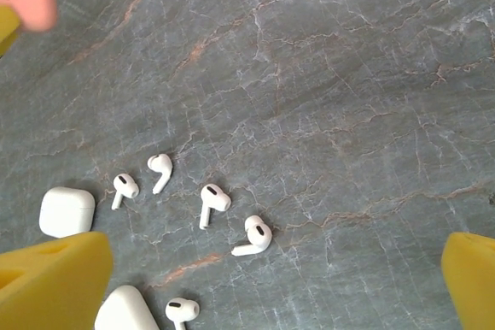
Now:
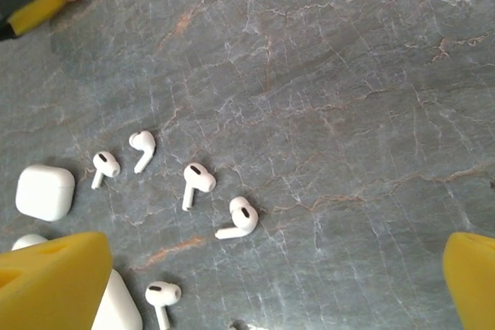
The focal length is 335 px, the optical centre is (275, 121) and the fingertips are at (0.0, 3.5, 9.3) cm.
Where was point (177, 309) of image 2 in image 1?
[195, 325]
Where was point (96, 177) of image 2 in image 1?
[115, 198]
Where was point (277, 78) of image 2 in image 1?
[287, 103]
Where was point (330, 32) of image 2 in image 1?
[335, 60]
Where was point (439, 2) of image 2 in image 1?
[435, 32]
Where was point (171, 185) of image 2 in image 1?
[187, 205]
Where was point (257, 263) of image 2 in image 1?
[271, 279]
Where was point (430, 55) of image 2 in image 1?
[429, 80]
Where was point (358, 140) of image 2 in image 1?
[365, 160]
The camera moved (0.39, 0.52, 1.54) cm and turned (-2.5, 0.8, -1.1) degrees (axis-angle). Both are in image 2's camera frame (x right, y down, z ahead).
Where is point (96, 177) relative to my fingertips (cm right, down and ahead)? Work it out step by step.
Same point in image 1: (115, 198)
Lens distortion: small, but the point shifts too little to triangulate reliably
Depth by eye: about 27.2 cm
Right of the camera: about -14.7 cm
Down from the camera: about 4.5 cm
From the fingertips = (right, down, depth) - fingertips = (-14.7, 4.5, 27.2) - (0.0, 3.5, 9.3) = (-14.7, 1.0, 17.9) cm
Between the fingers? no
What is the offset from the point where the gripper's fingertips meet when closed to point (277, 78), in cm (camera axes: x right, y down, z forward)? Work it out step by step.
Same point in image 1: (287, 103)
Lens distortion: small
Without the rotation = (287, 103) rotated by (2.5, -0.8, 1.1) degrees = (283, 88)
Disparity in y = 88 - 78 = 10 px
Pixels from centre = 88 - 121 = -33 px
Depth = (focal length * move down - pixels from centre * move ahead) / disparity = (335 * 0.52 - (-33) * 1.54) / 10 = (174.2 - (-50.82)) / 10 = 225.02 / 10 = 22.5 cm
Right of the camera = (x - centre x) * depth / focal length = (277 - 275) * 22.5 / 335 = 0.1 cm
Down from the camera = (y - centre y) * depth / focal length = (78 - 121) * 22.5 / 335 = -2.9 cm
From the fingertips = (right, down, depth) - fingertips = (0.1, -2.9, 22.5) - (0.0, 3.5, 9.3) = (0.1, -6.4, 13.2) cm
Between the fingers? no
